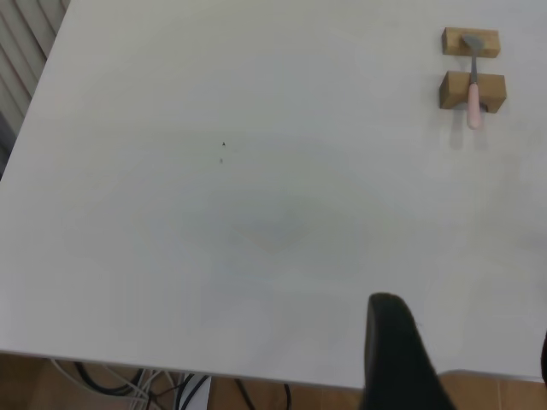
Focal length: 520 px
what depth is the spoon at <472, 94> at
Answer in cm.
Answer: ~54.6 cm
What distance is the surface at <505, 179> from the camera at? Answer in cm.
Answer: ~54.8 cm
what depth is the surface at <479, 86> at
Answer in cm.
Answer: ~55.7 cm
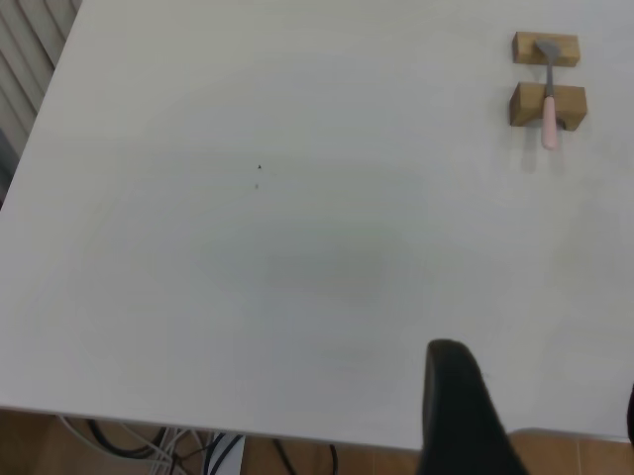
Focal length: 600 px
what depth is the spoon at <550, 126> at
Answer in cm.
Answer: ~53.9 cm
What distance is the surface at <272, 266> from the camera at? Answer in cm.
Answer: ~52.3 cm
what depth is the surface at <595, 205> at
Answer in cm.
Answer: ~55.0 cm
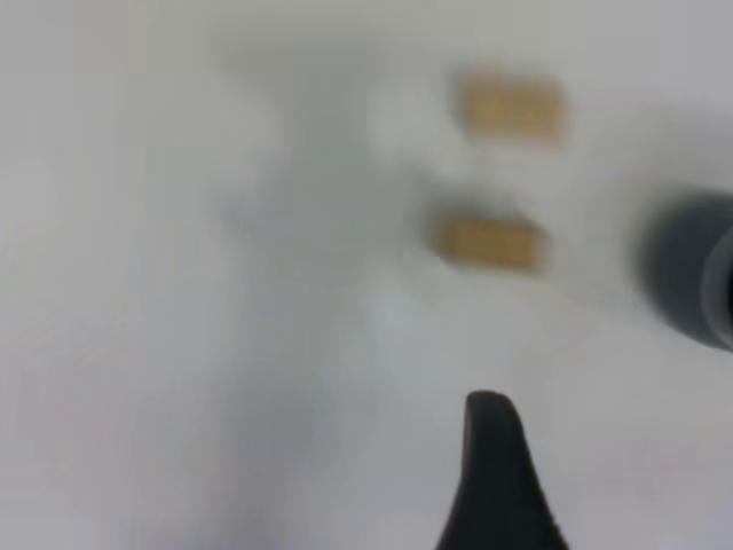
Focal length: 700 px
what depth is the cup at <692, 282> at
Answer in cm.
Answer: ~45.5 cm
What distance is the surface at <201, 127> from the camera at? Answer in cm.
Answer: ~46.3 cm
what depth is the surface at <218, 229> at
Answer in cm.
Answer: ~47.5 cm
